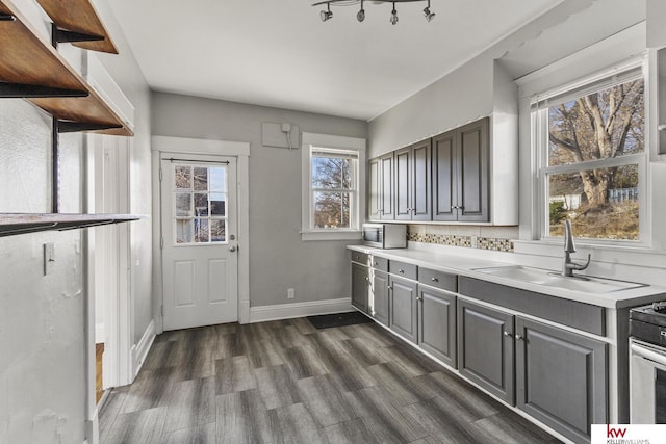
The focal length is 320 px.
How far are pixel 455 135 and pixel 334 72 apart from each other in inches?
50.7

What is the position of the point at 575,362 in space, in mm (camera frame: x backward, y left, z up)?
(-1729, -1294, -748)

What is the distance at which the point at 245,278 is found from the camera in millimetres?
3924

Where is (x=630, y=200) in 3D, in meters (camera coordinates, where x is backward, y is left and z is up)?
(-2.08, -1.90, 0.14)

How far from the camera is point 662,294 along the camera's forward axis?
1.69 meters

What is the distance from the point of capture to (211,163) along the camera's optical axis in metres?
3.84

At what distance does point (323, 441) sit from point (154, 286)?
258cm

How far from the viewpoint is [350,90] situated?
140 inches

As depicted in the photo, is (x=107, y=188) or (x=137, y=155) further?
(x=137, y=155)

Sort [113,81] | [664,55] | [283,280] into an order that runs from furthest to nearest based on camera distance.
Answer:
[283,280], [113,81], [664,55]

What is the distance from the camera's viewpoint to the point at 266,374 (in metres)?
2.68

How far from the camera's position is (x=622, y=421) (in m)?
1.59

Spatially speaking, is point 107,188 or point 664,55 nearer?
point 664,55

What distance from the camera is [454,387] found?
2.46 metres

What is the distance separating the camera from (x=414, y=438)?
6.29 ft

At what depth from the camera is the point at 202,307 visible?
3.81m

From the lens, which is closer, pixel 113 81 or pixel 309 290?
pixel 113 81

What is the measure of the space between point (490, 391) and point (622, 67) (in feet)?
7.59

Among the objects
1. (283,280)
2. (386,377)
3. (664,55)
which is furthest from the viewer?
(283,280)

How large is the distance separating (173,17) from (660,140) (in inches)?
118

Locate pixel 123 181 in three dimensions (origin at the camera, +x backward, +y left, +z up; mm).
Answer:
(-2547, 1645, 318)

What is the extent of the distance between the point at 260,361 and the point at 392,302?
1433mm

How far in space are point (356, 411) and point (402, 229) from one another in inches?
91.3
